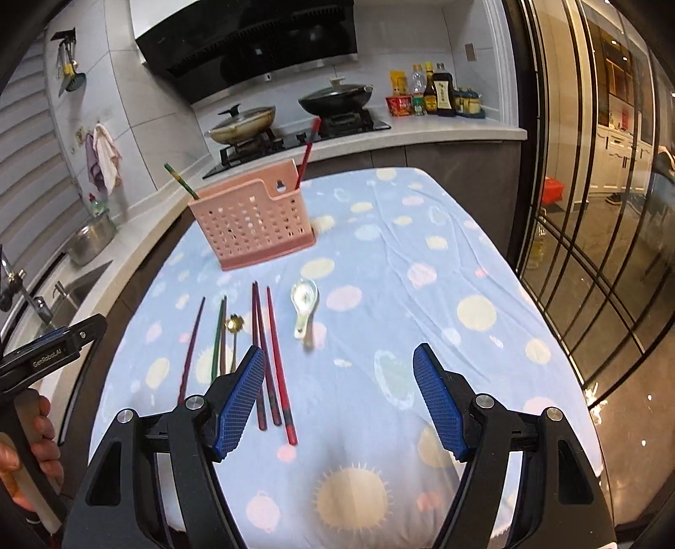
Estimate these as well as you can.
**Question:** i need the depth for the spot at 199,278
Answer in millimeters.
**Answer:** 448 millimeters.

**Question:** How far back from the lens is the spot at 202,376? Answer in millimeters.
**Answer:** 288 millimeters.

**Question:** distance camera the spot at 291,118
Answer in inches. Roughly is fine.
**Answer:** 46 inches.

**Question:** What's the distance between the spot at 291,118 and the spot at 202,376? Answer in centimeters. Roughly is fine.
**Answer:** 132 centimeters.

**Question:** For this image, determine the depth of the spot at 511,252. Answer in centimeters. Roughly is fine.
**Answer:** 111 centimeters.

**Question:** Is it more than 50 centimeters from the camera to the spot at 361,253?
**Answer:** No.

